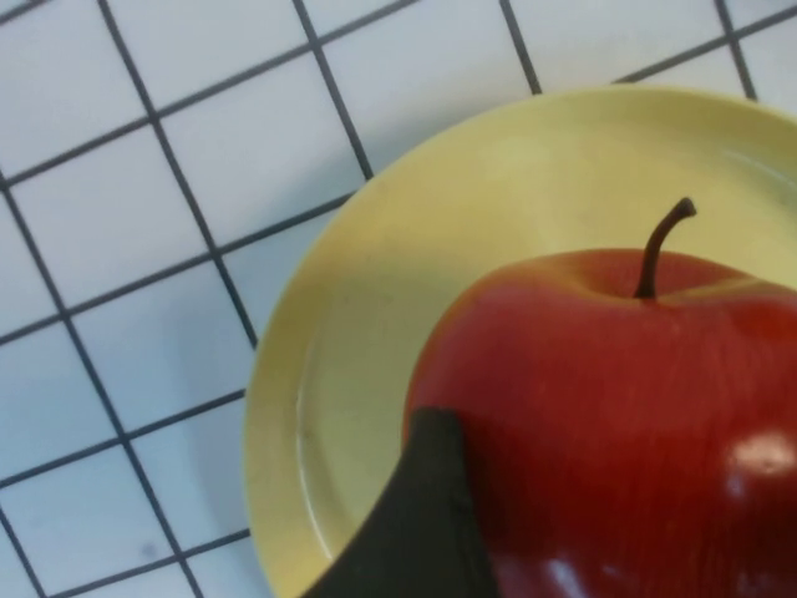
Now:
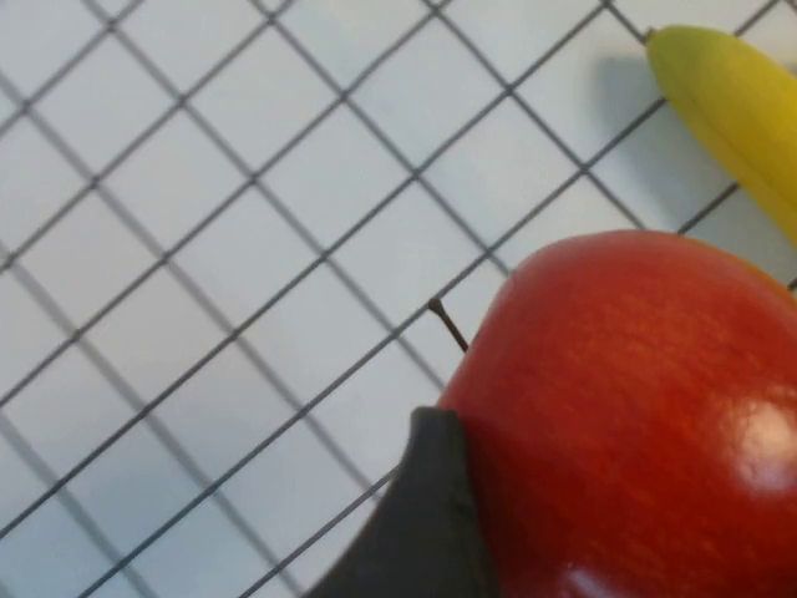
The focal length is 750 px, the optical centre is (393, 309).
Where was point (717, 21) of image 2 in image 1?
out of view
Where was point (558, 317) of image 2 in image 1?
moved
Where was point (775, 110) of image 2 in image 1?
out of view
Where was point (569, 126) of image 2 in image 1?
out of view
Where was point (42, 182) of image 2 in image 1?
out of view
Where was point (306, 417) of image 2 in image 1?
out of view
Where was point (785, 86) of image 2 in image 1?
out of view
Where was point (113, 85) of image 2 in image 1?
out of view
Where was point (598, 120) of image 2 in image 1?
out of view
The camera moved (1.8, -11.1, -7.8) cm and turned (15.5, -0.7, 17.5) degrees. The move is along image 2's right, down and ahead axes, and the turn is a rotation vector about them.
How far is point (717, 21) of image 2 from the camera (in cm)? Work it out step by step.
In image 1: out of view, so can't triangulate
Depth by eye ≈ 27.5 cm
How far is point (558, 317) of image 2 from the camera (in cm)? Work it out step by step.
In image 1: it moved, so can't triangulate
Depth by eye ≈ 9.1 cm
